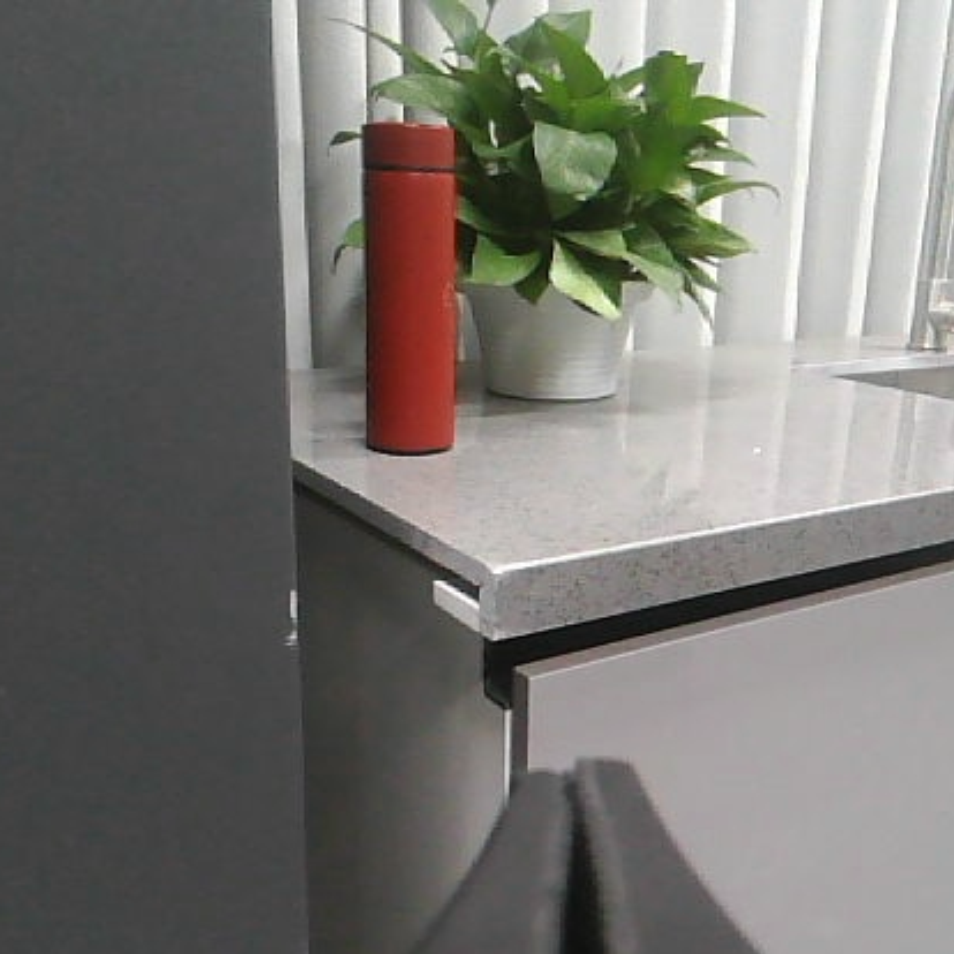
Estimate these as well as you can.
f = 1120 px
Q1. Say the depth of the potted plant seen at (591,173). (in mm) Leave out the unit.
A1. 916

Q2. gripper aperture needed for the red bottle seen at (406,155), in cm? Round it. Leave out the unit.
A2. 6

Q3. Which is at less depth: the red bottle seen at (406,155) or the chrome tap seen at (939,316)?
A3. red bottle

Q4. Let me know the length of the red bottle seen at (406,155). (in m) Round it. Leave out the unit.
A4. 0.23

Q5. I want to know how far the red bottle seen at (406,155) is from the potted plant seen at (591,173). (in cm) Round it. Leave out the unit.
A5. 20

